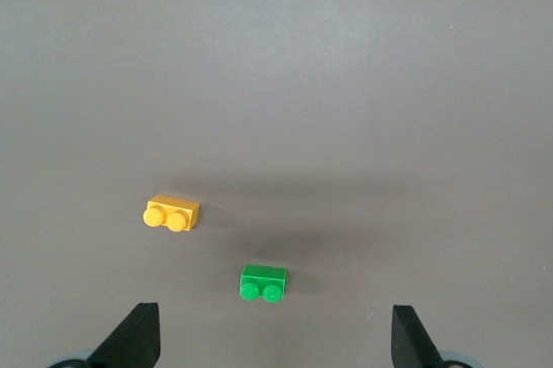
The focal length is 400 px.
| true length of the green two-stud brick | 2.5 inches |
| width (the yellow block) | 2.6 inches |
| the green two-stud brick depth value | 21.6 inches |
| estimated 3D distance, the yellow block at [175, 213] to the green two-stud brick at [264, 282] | 6.1 inches |
